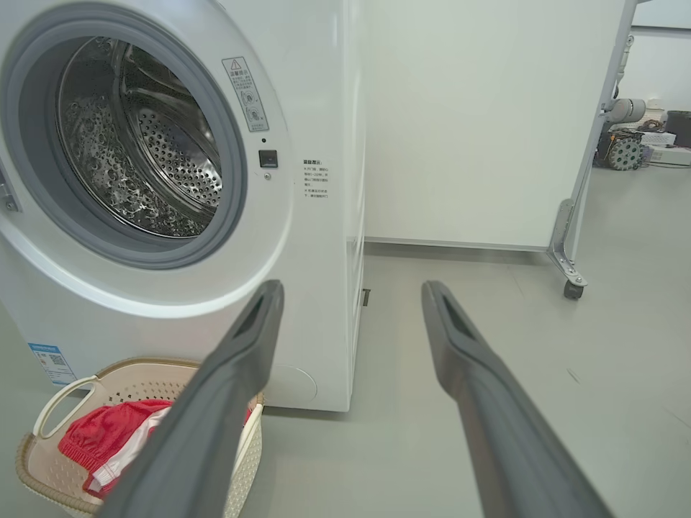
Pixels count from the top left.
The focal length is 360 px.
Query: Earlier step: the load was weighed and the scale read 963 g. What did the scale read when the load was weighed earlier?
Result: 963 g
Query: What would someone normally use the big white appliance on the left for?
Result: It is normally used for washing clothes.
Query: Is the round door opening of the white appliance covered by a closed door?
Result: No, it's open
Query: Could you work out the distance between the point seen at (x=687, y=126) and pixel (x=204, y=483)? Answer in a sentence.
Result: A straight line from the point seen at (x=687, y=126) to pixel (x=204, y=483) would be 371.1 cm long.
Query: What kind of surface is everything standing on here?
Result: A smooth grey floor
